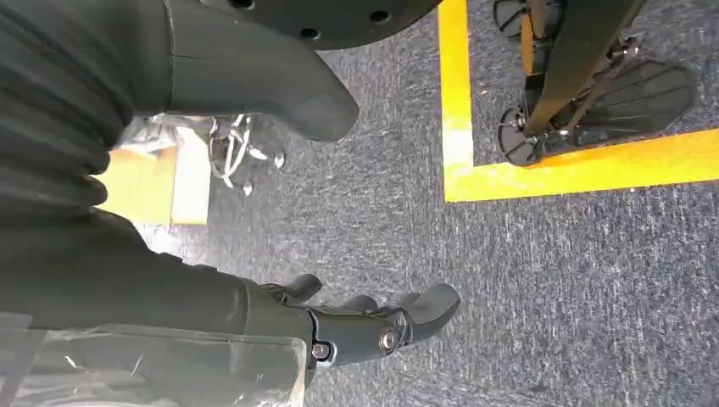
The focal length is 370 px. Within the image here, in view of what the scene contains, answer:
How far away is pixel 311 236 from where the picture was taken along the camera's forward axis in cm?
97.9

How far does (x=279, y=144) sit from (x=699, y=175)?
36.94 inches

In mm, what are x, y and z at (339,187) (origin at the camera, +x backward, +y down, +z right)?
(-911, -45, -51)

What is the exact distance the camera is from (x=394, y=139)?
2.613 feet

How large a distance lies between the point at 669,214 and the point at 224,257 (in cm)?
122.8

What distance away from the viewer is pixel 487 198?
25.24 inches

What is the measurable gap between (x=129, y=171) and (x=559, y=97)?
1417 mm

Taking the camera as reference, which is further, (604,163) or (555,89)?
(604,163)

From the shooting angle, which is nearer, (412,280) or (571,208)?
(571,208)

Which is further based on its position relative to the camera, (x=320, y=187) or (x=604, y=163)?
(x=320, y=187)

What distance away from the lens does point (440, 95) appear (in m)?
0.72

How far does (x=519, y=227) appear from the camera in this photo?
0.60 metres

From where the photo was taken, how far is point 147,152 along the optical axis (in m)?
1.31

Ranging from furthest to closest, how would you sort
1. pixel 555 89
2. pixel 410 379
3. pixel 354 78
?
pixel 354 78 → pixel 410 379 → pixel 555 89

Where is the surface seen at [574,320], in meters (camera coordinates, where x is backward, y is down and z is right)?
(-0.538, 0.170, 0.317)

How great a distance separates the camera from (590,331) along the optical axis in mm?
522

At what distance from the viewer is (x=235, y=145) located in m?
1.19

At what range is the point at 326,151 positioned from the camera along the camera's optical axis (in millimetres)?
952

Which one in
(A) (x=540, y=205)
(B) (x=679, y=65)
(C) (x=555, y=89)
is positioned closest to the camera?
(C) (x=555, y=89)

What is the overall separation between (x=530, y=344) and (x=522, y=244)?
0.16 meters

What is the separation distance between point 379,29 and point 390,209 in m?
0.63

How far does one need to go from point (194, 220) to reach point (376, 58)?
990 millimetres

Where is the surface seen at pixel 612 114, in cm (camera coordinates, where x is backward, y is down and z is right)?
(-49.4, -12.4, 34.4)
